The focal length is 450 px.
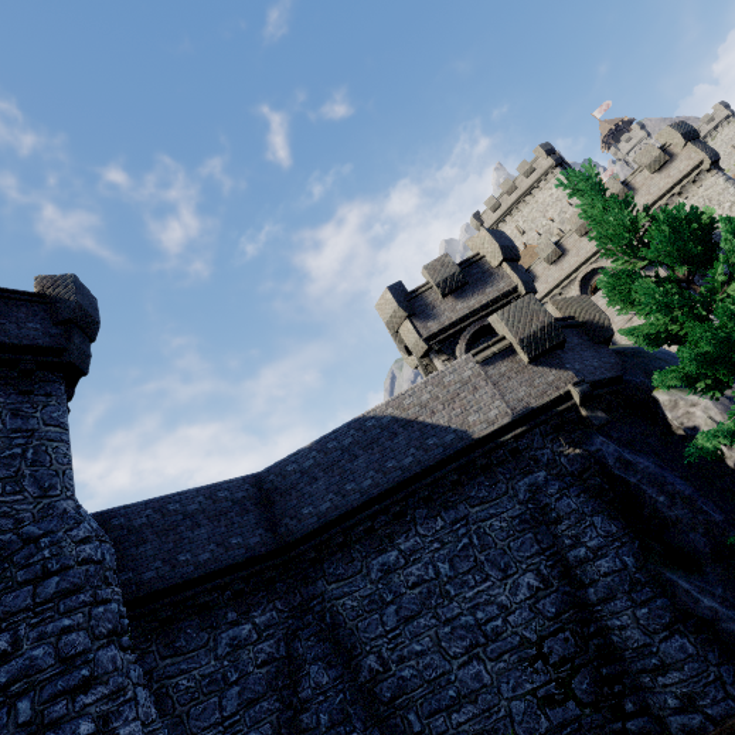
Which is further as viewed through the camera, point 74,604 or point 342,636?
point 342,636

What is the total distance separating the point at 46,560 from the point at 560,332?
1445cm

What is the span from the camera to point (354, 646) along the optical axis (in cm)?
1350

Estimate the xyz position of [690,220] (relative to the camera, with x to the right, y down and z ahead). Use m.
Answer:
(6.57, -3.04, 9.37)

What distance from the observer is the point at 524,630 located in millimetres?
12587

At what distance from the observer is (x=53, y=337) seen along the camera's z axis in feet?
41.0

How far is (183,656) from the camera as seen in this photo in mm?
12242

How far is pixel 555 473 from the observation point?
13707 millimetres

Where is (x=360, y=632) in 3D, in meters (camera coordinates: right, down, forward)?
(-0.24, 7.54, 13.59)

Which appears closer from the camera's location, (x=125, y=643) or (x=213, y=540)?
(x=125, y=643)

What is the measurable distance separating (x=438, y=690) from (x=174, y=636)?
278 inches

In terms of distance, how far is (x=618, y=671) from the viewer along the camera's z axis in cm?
1149

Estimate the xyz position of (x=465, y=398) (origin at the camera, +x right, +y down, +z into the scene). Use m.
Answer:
(3.08, 0.94, 14.67)

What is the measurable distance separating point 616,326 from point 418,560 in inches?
921

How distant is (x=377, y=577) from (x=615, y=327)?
24.2 meters

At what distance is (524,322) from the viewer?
47.2 feet

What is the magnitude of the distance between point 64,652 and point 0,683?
0.97 meters

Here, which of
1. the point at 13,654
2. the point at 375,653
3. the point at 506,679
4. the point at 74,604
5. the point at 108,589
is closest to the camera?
the point at 13,654

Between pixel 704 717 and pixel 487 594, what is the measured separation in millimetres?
4740

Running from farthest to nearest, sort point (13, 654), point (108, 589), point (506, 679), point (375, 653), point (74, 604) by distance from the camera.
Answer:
point (375, 653) > point (506, 679) > point (108, 589) > point (74, 604) > point (13, 654)

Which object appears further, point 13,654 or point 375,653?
point 375,653

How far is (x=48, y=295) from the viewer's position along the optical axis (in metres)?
13.2

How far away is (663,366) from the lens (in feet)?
50.1
